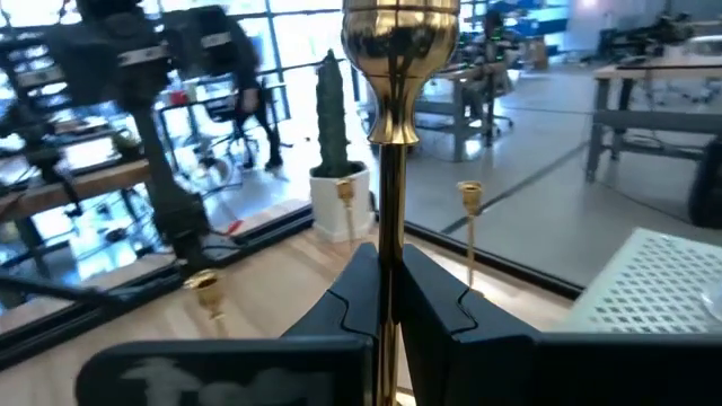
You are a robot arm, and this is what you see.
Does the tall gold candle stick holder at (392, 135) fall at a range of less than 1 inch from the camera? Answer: No.
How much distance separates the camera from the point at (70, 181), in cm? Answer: 136.6 centimetres.
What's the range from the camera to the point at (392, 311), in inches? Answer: 3.8 inches.
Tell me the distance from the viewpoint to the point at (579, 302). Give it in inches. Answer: 12.6 inches.
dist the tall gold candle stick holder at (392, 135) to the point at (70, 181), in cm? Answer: 168.2 centimetres.
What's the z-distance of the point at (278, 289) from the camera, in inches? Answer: 25.3 inches.
